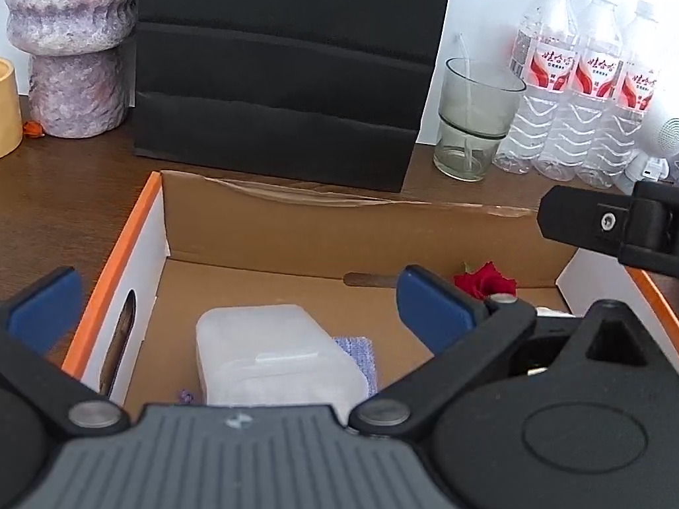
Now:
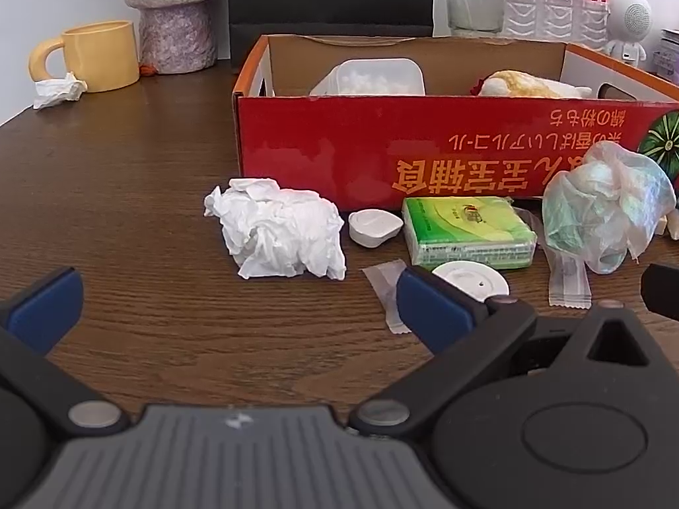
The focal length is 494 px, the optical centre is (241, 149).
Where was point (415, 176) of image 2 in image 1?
out of view
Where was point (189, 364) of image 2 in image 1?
out of view
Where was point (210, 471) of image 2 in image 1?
on the gripper
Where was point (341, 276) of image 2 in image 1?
out of view
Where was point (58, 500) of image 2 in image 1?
on the gripper
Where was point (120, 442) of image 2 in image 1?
on the gripper
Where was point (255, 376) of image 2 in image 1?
out of view
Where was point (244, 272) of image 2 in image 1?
out of view
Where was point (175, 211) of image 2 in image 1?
out of view
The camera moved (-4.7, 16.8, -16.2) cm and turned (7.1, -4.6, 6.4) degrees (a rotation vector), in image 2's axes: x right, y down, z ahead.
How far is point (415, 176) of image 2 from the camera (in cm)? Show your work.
Same point in image 1: out of view, so can't triangulate
Depth: about 26.6 cm
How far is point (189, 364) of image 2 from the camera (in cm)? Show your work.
Same point in image 1: out of view, so can't triangulate
Depth: about 19.2 cm
